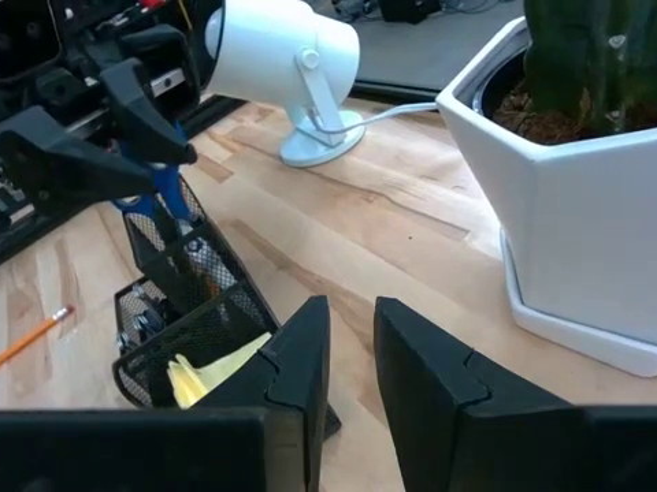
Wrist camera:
* **3D dist the spot at pixel (170, 60) to the spot at pixel (485, 52):** 20.1 centimeters
* **the spot at pixel (485, 52)-to-spot at pixel (36, 234) depth gap:** 41.3 centimeters
* **far object the spot at pixel (523, 103) vs the spot at pixel (334, 282):** the spot at pixel (334, 282)
